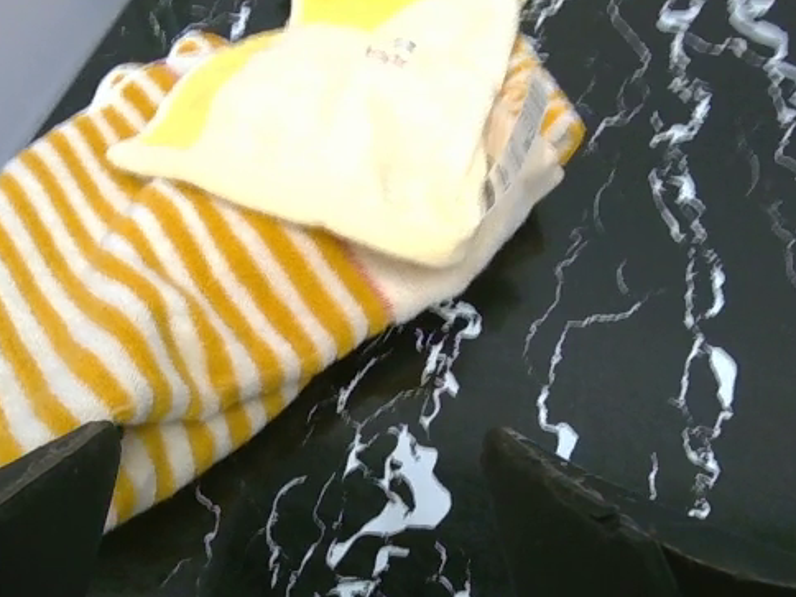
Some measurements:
Prompt: my fingertips and the striped towel @ column 86, row 293: how far apart (millimetres)? Leave out the unit.
Response: 115

